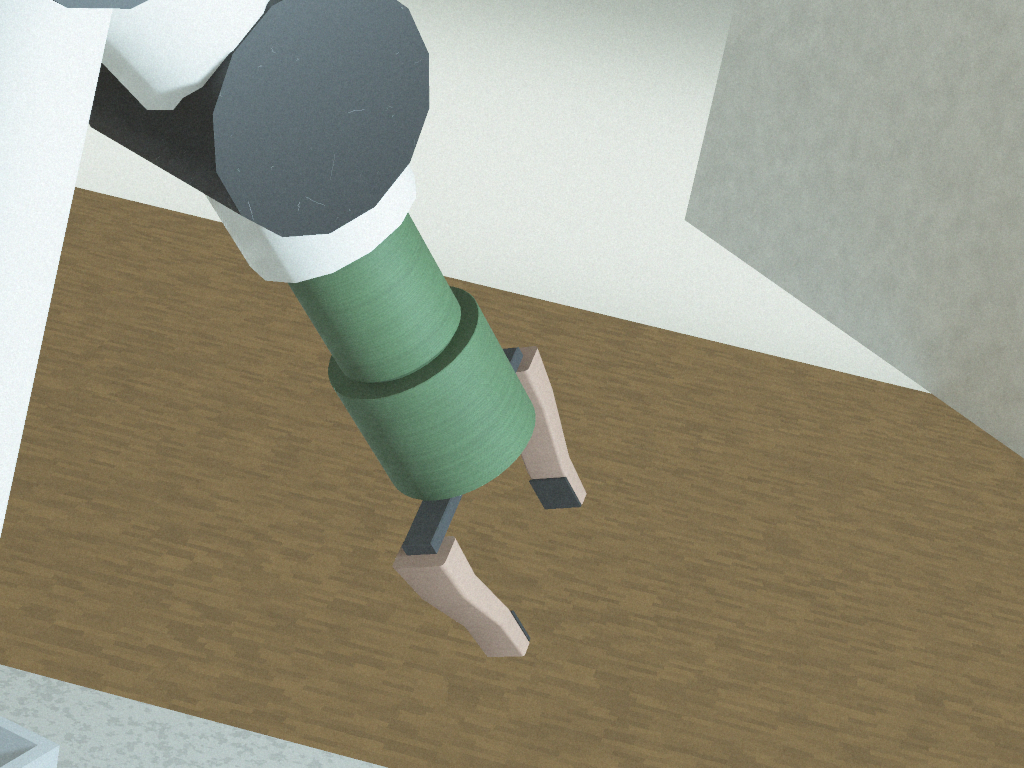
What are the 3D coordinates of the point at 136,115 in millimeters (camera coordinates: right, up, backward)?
(-129, 92, -694)

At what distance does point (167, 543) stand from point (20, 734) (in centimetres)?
253.6

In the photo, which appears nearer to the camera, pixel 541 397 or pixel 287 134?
pixel 287 134

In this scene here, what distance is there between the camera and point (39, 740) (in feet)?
3.831

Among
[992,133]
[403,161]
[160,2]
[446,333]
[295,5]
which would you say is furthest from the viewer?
[992,133]

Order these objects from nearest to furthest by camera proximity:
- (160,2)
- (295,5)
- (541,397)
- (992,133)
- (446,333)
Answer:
1. (160,2)
2. (295,5)
3. (446,333)
4. (541,397)
5. (992,133)

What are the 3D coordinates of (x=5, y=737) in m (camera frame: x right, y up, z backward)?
(-0.294, -0.205, -1.174)

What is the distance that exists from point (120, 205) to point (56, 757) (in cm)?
443.9

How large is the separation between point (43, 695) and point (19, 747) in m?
0.185

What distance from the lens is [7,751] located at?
1.176 metres

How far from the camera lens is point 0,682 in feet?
4.457

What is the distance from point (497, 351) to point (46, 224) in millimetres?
237

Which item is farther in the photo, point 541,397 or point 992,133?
point 992,133

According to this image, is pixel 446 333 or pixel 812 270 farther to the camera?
pixel 812 270

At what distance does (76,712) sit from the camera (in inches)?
52.84

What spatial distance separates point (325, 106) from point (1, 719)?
62.1 centimetres

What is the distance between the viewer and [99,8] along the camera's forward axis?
0.586 metres

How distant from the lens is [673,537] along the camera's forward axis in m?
4.143

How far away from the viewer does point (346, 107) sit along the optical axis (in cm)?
69.0

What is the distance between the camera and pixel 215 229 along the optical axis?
5.445 m

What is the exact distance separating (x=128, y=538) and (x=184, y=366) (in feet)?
2.896

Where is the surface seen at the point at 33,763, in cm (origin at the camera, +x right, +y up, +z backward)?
(-27.1, -21.5, -114.9)

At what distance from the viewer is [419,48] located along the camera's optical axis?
701mm
